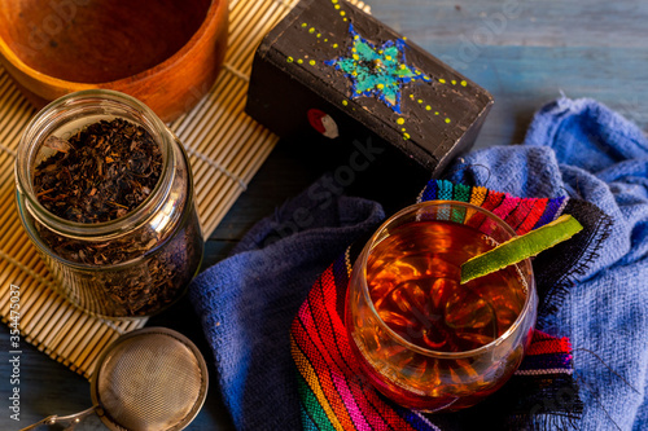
Q: Tell me how far into the scene the striped woven fabric near (363, 401) sits, measured from the camera.
1) 33 centimeters
2) 59 centimeters
A: 2
Q: Roughly how far is the glass of black tea near (437, 309) from the striped woven fabric near (363, 401) in the actual scene?
1) 7 centimeters
2) 15 centimeters
A: 1
Q: How far are the pile of tea leaves near (99, 172) and the metal tea strainer near (145, 383) from each other?
1) 6 centimeters
2) 13 centimeters
A: 2
Q: Depth of the point at (451, 221) from the viewer?
1) 33 centimeters
2) 55 centimeters
A: 2
